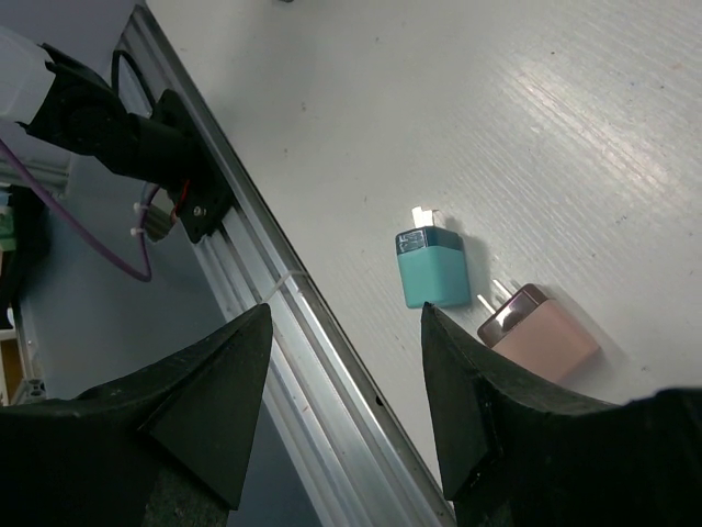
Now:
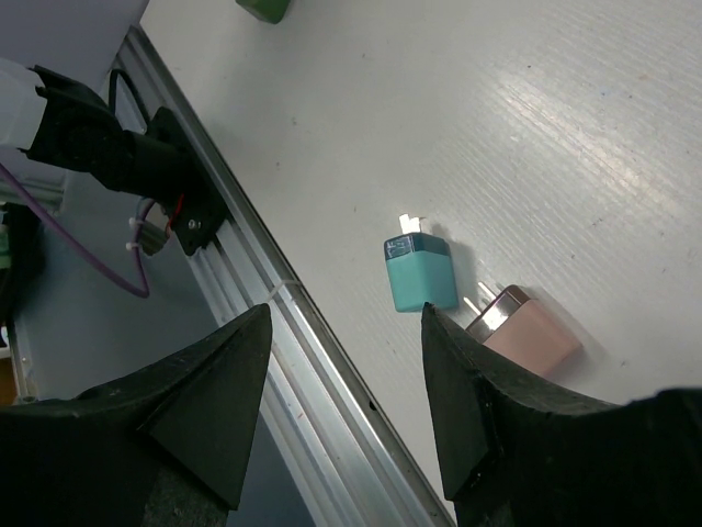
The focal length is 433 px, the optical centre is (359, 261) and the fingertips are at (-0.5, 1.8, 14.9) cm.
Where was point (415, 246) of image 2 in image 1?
[428, 240]
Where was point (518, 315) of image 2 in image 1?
[535, 315]
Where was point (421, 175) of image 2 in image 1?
[435, 165]
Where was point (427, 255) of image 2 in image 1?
[440, 250]
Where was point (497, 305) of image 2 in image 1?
[513, 304]
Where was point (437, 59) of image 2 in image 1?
[454, 44]
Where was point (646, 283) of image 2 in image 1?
[672, 286]
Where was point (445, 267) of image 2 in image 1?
[459, 263]
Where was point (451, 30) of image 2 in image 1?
[470, 12]
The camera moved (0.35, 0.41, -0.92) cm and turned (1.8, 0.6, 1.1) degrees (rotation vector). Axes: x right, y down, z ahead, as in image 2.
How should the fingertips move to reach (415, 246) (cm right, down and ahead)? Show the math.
Match in image 1: (428, 240)
Lens distortion: small
Corrected for the turn = (428, 240) rotated by (-1.8, -0.6, -1.1) degrees = (423, 252)
Disparity in x = 423 - 415 = 8 px, too small to triangulate
Depth ~ 25.2 cm
Right of the camera = (x - centre x) * depth / focal length = (415 - 359) * 25.2 / 433 = 3.3 cm
Down from the camera = (y - centre y) * depth / focal length = (246 - 261) * 25.2 / 433 = -0.9 cm
Offset = (right, down, depth) - fingertips = (3.3, -0.9, 25.2) - (-0.5, 1.8, 14.9) = (3.8, -2.7, 10.3) cm
Would the fingertips close on that exact spot? no
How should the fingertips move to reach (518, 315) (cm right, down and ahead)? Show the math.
Match in image 1: (535, 315)
Lens distortion: small
Corrected for the turn = (535, 315) rotated by (-1.8, -0.6, -1.1) degrees = (532, 325)
Disparity in x = 532 - 518 = 14 px
Pixels from centre = 532 - 359 = 173 px
Depth = (focal length * move right - pixels from centre * move ahead) / disparity = (433 * 0.35 - 173 * (-0.92)) / 14 = (151.55 - (-159.16)) / 14 = 310.71 / 14 = 22.2 cm
Right of the camera = (x - centre x) * depth / focal length = (518 - 359) * 22.2 / 433 = 8.2 cm
Down from the camera = (y - centre y) * depth / focal length = (315 - 261) * 22.2 / 433 = 2.8 cm
Offset = (right, down, depth) - fingertips = (8.2, 2.8, 22.2) - (-0.5, 1.8, 14.9) = (8.7, 1.0, 7.3) cm
Would the fingertips close on that exact spot? no
